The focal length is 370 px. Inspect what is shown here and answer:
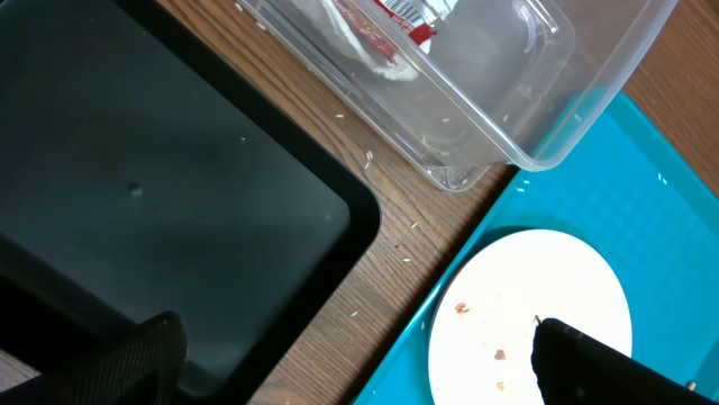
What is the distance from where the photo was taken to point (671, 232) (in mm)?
349

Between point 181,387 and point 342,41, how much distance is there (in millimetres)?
244

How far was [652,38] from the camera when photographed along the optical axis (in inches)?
8.14

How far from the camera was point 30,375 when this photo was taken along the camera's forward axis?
217mm

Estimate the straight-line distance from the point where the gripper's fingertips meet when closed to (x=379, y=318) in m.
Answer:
0.187

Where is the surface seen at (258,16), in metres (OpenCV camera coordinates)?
(-0.070, -0.129, 0.251)

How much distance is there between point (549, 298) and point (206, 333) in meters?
0.271

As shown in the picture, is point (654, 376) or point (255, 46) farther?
point (255, 46)

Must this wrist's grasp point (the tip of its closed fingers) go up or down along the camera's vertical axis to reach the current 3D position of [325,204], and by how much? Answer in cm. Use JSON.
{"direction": "up", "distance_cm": 3.3}

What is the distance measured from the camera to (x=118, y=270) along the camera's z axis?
0.229 meters

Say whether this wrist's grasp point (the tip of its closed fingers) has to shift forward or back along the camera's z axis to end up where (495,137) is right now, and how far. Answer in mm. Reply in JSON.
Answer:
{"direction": "forward", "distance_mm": 87}

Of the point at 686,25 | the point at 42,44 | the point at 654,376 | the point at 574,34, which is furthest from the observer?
the point at 686,25

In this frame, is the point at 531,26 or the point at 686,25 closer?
the point at 531,26

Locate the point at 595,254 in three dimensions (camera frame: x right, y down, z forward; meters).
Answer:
(0.202, 0.044, 0.311)

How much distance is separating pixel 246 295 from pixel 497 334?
7.79 inches

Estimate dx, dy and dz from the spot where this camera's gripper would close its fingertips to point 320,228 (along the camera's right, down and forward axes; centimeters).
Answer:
(-2.8, -1.6, 16.6)

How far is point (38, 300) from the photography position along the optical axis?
0.217 m

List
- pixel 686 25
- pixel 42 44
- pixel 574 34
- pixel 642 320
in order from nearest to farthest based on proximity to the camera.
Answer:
pixel 42 44 → pixel 574 34 → pixel 642 320 → pixel 686 25

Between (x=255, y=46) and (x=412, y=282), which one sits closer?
(x=255, y=46)

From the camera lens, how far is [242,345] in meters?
0.247

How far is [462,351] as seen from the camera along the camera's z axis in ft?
0.934

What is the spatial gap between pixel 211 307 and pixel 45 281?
3.81 inches

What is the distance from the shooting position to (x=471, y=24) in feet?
0.968

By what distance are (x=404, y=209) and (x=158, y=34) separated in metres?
0.206

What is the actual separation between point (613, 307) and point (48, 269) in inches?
16.80

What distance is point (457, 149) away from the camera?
0.269 m

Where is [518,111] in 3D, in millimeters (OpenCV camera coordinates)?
(132, -77, 305)
